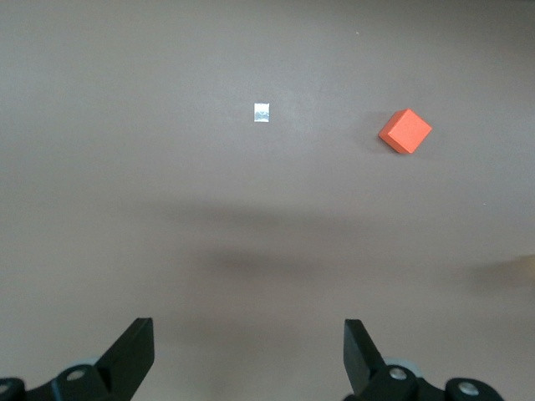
the orange cube located at (405, 129) up/down from approach axis (gripper frame) (centimetres)	14.6 up
the orange cube located at (405, 129) sideways distance from gripper (centimetres)	21.5 to the right
